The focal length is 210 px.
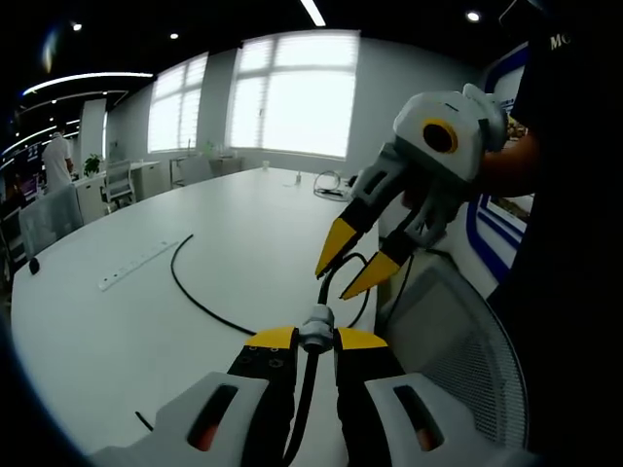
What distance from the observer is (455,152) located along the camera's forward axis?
0.112m

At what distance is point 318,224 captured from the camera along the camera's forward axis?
800 mm

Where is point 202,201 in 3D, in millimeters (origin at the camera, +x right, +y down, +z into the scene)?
(-557, -172, 908)

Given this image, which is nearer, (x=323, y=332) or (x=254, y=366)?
(x=254, y=366)

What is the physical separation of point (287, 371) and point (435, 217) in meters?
0.155

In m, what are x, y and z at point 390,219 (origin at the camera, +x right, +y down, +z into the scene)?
(0.961, -0.216, 2.491)

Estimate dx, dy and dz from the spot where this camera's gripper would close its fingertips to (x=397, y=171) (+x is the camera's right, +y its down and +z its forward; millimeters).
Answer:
(69, -116, 50)

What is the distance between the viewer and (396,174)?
0.165 meters

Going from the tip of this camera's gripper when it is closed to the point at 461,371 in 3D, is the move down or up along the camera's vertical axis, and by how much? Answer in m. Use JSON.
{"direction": "down", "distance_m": 0.109}

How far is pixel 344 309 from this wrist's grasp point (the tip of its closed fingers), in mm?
299

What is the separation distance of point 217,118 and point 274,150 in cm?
117.2

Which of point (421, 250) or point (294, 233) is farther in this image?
point (294, 233)

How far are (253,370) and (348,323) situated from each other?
0.329 metres

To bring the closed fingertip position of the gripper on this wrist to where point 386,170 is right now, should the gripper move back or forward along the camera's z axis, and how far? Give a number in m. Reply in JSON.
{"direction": "forward", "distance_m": 0.054}

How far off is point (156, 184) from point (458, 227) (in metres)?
4.672

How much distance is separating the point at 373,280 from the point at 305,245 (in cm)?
48.4

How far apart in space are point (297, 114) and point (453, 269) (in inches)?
104.09

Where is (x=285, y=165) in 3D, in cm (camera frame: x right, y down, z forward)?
(-38.6, -92.7, 258.4)

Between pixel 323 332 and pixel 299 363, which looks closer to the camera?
pixel 323 332

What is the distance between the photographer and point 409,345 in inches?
11.23

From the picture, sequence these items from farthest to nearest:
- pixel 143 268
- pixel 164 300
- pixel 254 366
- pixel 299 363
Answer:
pixel 143 268 > pixel 164 300 > pixel 299 363 > pixel 254 366

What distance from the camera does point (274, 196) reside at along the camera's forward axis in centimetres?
111.4

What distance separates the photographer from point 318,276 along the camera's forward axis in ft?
0.565

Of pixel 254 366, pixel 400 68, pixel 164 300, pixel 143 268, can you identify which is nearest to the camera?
pixel 254 366

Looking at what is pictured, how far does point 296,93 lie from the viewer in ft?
7.209

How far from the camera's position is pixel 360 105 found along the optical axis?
6.653ft

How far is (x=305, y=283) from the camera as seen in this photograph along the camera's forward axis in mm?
466
